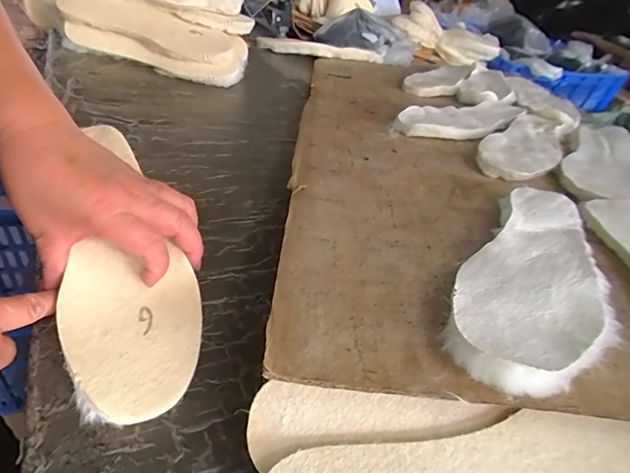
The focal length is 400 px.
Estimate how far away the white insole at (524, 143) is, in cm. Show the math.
Edge pixels: (477, 151), (563, 151)
Physical span ≈ 12.5 cm
Span in pixels = 563 - 477 = 86 px
Distance = focal length · physical span / span in pixels = 400 · 12.5 / 86 = 58.1 cm
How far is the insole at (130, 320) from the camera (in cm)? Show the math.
Edge pixels: (116, 128), (114, 425)
Physical span ≈ 23.4 cm
Span in pixels = √((116 - 114)² + (425 - 128)²) = 297 px
Distance = focal length · physical span / span in pixels = 400 · 23.4 / 297 = 31.5 cm
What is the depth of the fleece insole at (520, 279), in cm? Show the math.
Edge pixels: (533, 188), (533, 397)
Physical span ≈ 16.7 cm
Span in pixels = 397 - 188 = 209 px
Distance = focal length · physical span / span in pixels = 400 · 16.7 / 209 = 32.0 cm
